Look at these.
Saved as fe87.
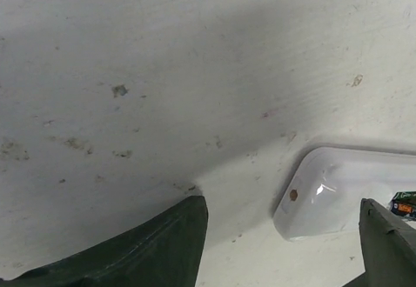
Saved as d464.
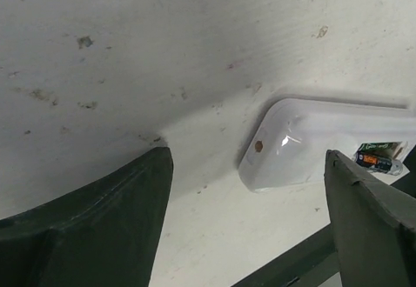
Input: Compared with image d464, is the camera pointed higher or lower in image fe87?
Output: Higher.
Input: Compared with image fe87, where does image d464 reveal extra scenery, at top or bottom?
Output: Bottom.
